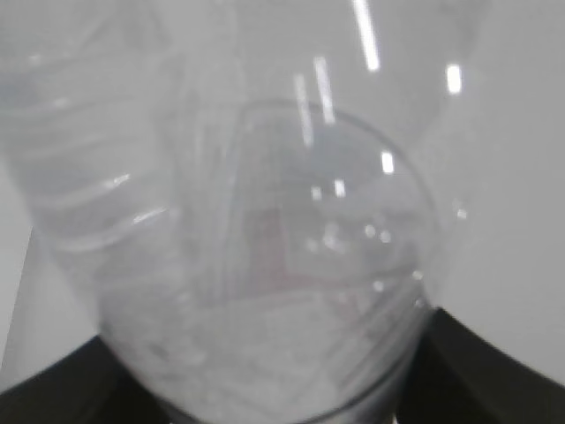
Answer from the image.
Ranking the spot at pixel 56,262 and the spot at pixel 530,272 by depth, the farther comes out as the spot at pixel 56,262.
From where the picture was taken, the spot at pixel 521,272 is about thirty centimetres away.
The z-distance from the camera to the spot at pixel 500,246 is thirty-one centimetres.
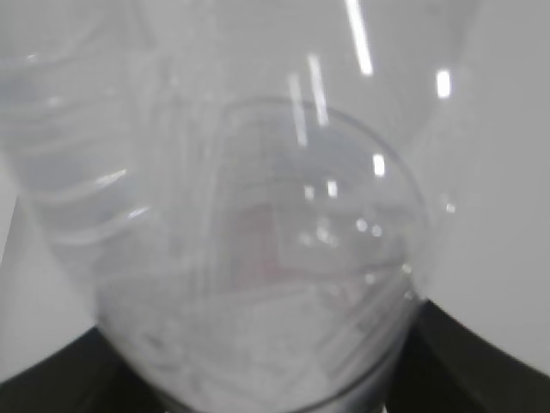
Ranking the spot at pixel 519,151 and the spot at pixel 48,268 by depth, the farther comes out as the spot at pixel 48,268.
From where the picture was taken, the spot at pixel 77,325 is about forty centimetres away.
The z-distance from the camera to the spot at pixel 4,313 is forty centimetres.
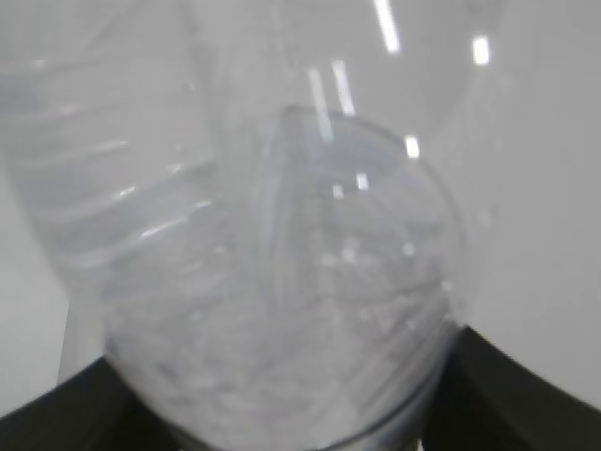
From where the picture was taken, the spot at pixel 562,29 is about twenty-nine centimetres away.
The z-distance from the camera to the spot at pixel 573,263 is twenty-nine centimetres.
